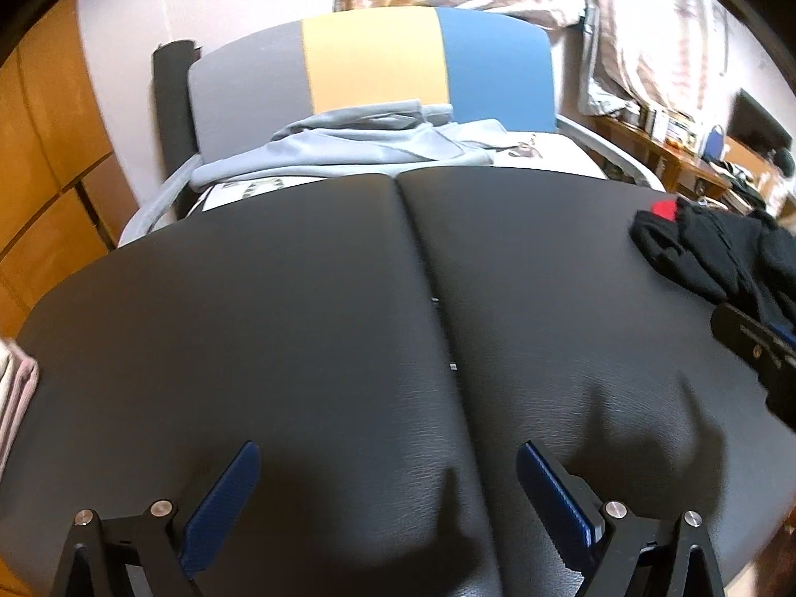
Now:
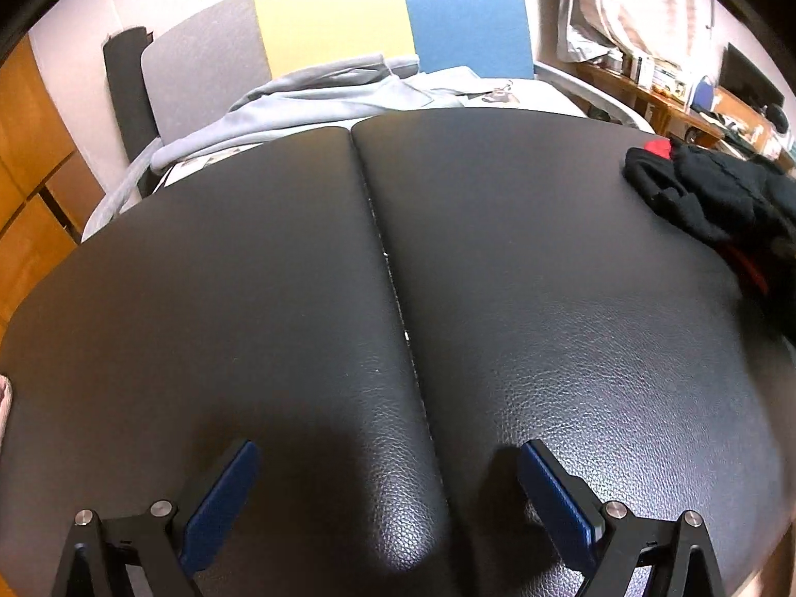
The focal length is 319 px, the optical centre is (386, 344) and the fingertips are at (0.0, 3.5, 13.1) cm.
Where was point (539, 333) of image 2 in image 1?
[559, 369]
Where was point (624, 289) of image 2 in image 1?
[628, 335]
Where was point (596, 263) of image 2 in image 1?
[604, 314]
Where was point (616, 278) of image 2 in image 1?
[620, 326]
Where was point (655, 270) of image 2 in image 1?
[658, 319]
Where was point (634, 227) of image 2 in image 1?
[639, 282]
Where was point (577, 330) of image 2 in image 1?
[588, 368]
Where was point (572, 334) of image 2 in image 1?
[584, 371]
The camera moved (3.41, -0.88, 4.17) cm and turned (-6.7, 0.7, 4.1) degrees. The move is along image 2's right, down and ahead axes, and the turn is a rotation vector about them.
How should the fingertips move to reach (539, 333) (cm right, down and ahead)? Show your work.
Same point in image 1: (559, 369)
Lens distortion: too large to triangulate
Estimated depth ≈ 14.5 cm
Right of the camera ≈ 7.6 cm
Down from the camera ≈ -0.5 cm
Offset = (right, down, depth) - fingertips = (7.6, -0.5, 14.5) - (0.0, 3.5, 13.1) = (7.6, -4.0, 1.4) cm
Would closing now pinch that exact spot? no
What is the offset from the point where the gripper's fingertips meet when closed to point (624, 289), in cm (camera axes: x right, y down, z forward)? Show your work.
Same point in image 1: (628, 335)
Lens distortion: too large to triangulate
Estimated depth ≈ 15.5 cm
Right of the camera ≈ 14.8 cm
Down from the camera ≈ -3.4 cm
Offset = (right, down, depth) - fingertips = (14.8, -3.4, 15.5) - (0.0, 3.5, 13.1) = (14.8, -6.9, 2.4) cm
Would closing now pinch that exact spot? no
